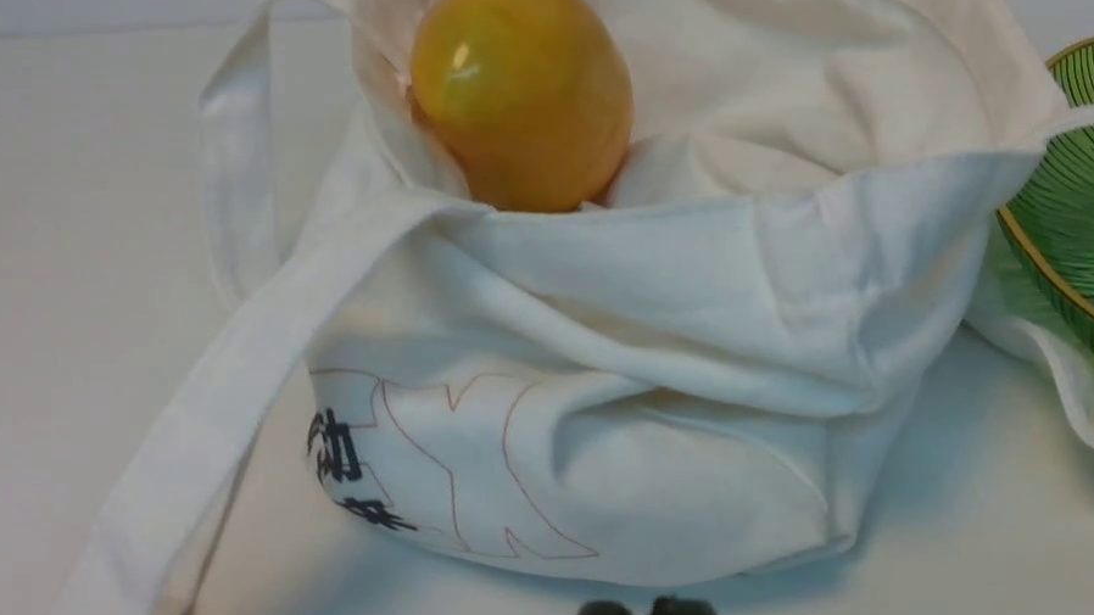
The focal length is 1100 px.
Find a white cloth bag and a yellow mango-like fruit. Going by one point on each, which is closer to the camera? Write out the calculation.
White cloth bag: pixel (619, 379), depth: about 25.6 cm
Yellow mango-like fruit: pixel (522, 83), depth: about 32.7 cm
Depths: 25.6 < 32.7
Answer: white cloth bag
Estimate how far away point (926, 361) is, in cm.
26.2
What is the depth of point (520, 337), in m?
0.265
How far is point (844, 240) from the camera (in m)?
0.234
